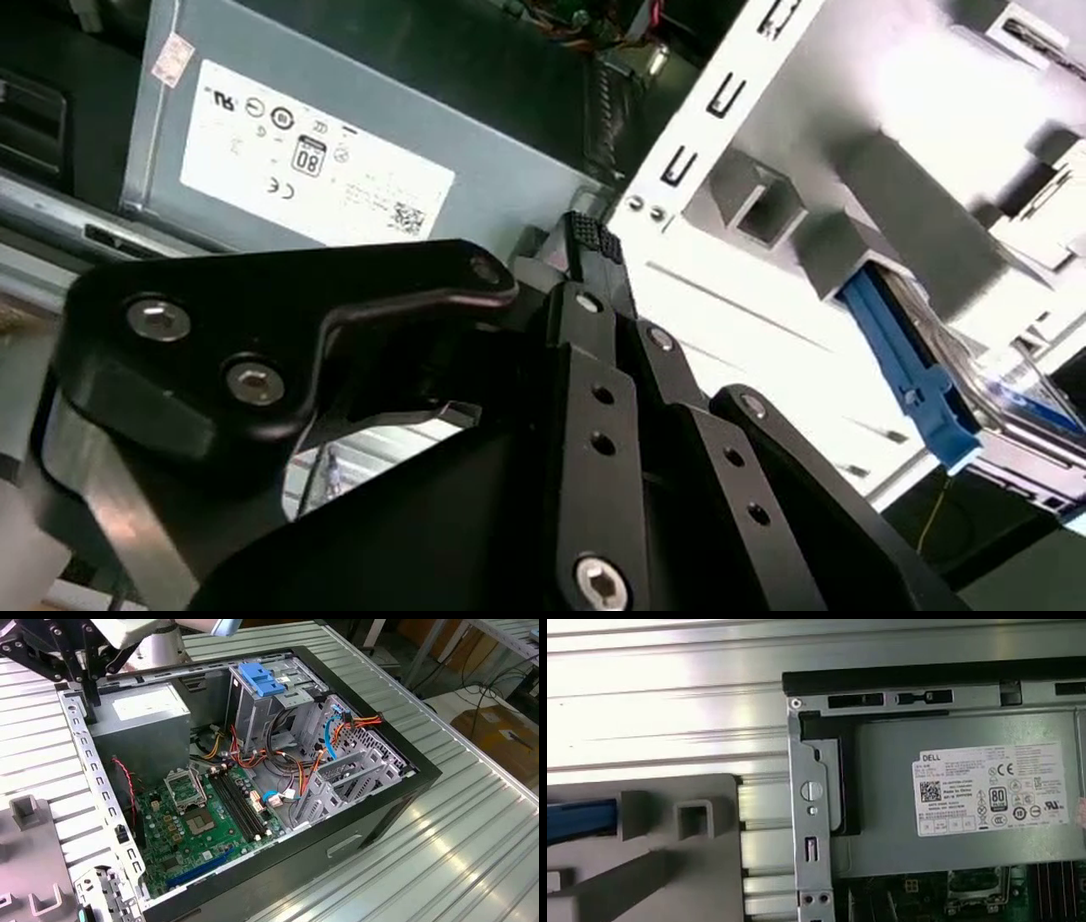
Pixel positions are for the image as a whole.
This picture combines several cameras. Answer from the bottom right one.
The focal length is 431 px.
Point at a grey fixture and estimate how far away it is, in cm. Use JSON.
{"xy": [658, 881], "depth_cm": 34.3}
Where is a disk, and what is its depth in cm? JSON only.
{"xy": [549, 825], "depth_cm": 25.2}
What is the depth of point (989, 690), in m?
0.209
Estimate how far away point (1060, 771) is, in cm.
21.7
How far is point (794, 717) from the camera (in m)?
0.206
